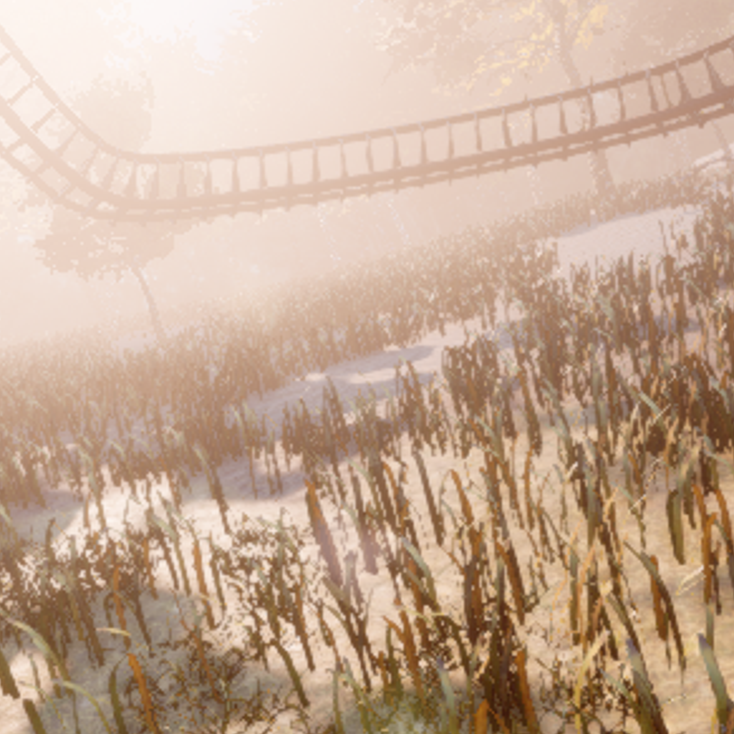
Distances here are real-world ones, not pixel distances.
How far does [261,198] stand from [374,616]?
64.1 feet

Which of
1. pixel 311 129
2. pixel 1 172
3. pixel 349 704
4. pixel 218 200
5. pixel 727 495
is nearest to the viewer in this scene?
pixel 349 704

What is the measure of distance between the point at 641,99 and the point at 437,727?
183 feet

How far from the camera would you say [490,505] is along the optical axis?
32.5 ft

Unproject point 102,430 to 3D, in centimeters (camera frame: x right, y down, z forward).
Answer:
(-603, 145, 1762)

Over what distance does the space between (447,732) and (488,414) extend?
347 inches

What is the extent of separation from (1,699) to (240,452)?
7.11 metres

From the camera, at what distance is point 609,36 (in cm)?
6747

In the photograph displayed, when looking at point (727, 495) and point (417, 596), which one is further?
point (727, 495)

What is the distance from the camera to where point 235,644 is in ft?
27.7

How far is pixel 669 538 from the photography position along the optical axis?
8871mm

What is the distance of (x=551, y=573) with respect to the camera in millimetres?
8646

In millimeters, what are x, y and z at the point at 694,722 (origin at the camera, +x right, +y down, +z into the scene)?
(2398, 2660, 6117)

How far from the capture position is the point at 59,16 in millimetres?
61472

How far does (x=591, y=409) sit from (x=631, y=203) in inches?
1188

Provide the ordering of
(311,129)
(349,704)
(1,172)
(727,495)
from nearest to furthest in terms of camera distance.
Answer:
(349,704) → (727,495) → (1,172) → (311,129)

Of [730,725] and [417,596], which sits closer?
[730,725]

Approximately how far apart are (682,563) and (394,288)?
75.3ft

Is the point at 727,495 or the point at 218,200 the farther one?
the point at 218,200

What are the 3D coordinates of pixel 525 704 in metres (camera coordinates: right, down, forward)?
(1.18, 2.59, 6.15)

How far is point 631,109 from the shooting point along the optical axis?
5521 cm

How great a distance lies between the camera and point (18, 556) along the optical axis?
37.2 ft

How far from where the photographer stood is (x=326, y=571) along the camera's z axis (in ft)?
31.8
